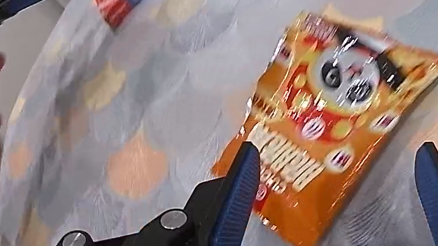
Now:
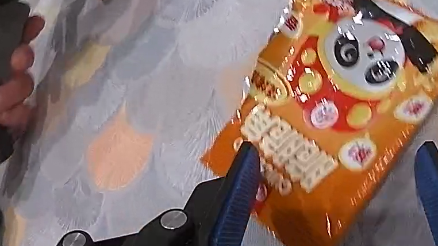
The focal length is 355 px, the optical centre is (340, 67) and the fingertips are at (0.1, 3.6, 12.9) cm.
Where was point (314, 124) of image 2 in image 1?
[305, 136]
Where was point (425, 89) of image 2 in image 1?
[395, 105]
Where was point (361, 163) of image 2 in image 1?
[343, 167]
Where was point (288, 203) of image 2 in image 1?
[283, 201]
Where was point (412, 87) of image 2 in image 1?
[385, 104]
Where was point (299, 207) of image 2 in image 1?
[292, 204]
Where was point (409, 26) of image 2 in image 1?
[382, 52]
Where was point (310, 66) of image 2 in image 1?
[301, 89]
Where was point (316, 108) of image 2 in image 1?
[306, 124]
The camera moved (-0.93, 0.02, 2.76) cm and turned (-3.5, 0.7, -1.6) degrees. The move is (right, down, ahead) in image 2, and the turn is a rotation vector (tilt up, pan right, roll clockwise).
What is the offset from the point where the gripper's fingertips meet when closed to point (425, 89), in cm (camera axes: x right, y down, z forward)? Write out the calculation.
In image 1: (395, 105)
Lens distortion: small
With the camera's turn undone = (395, 105) rotated by (3.5, -0.7, 1.6) degrees = (390, 85)
Disparity in x = 390 − 425 = -35 px
Pixels from centre = 390 − 340 = 50 px
Depth = (focal length × move right − pixels from centre × move ahead) / disparity = (355 × (-0.93) − 50 × 2.76) / (-35) = (-330.15 − 138) / (-35) = -468.15 / (-35) = 13.4 cm
Right of the camera = (x − centre x) × depth / focal length = (425 − 340) × 13.4 / 355 = 3.2 cm
Down from the camera = (y − centre y) × depth / focal length = (89 − 67) × 13.4 / 355 = 0.8 cm
Offset = (right, down, depth) − fingertips = (3.2, 0.8, 13.4) − (0.1, 3.6, 12.9) = (3.1, -2.8, 0.5) cm
If I closed now, would that point be between the fingertips? no
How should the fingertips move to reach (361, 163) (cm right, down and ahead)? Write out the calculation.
In image 1: (343, 167)
Lens distortion: small
With the camera's turn undone = (343, 167) rotated by (3.5, -0.7, 1.6) degrees = (336, 144)
Disparity in x = 336 − 361 = -25 px
Pixels from centre = 336 − 340 = -4 px
Depth = (focal length × move right − pixels from centre × move ahead) / disparity = (355 × (-0.93) − (-4) × 2.76) / (-25) = (-330.15 − (-11.04)) / (-25) = -319.11 / (-25) = 12.8 cm
Right of the camera = (x − centre x) × depth / focal length = (361 − 340) × 12.8 / 355 = 0.8 cm
Down from the camera = (y − centre y) × depth / focal length = (163 − 67) × 12.8 / 355 = 3.5 cm
Offset = (right, down, depth) − fingertips = (0.8, 3.5, 12.8) − (0.1, 3.6, 12.9) = (0.7, -0.1, -0.1) cm
If I closed now, would that point be between the fingertips? yes
